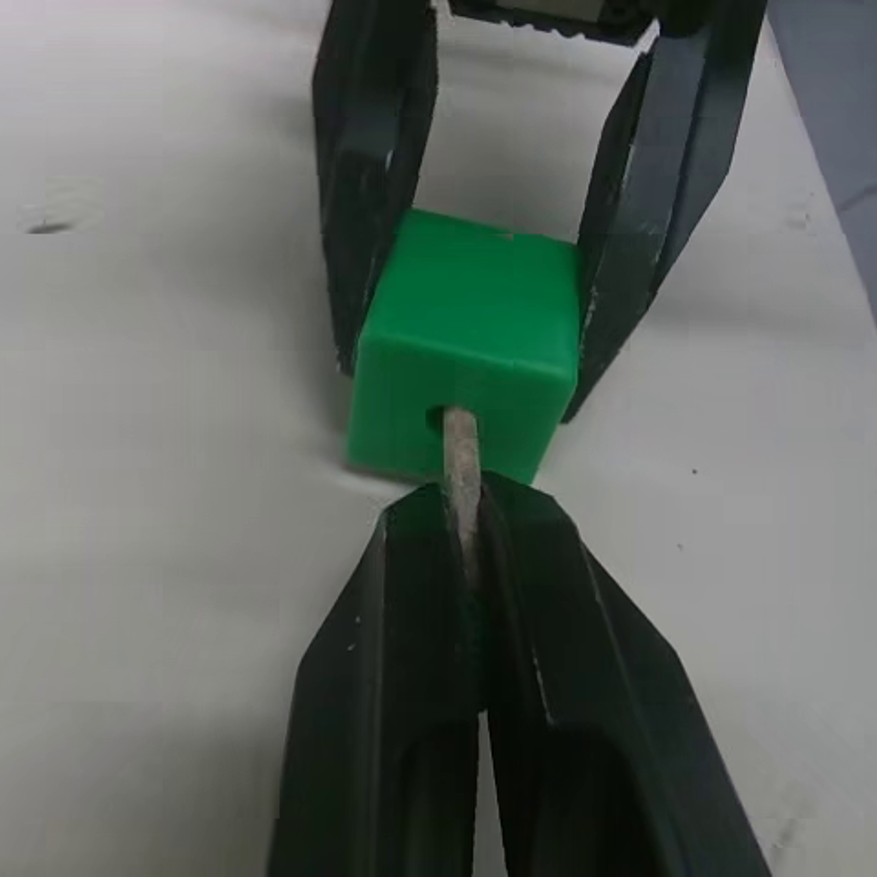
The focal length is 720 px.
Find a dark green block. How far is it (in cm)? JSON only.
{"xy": [472, 327], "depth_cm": 10.2}
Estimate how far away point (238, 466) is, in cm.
12.0
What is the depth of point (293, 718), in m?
0.064
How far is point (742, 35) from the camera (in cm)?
9.7
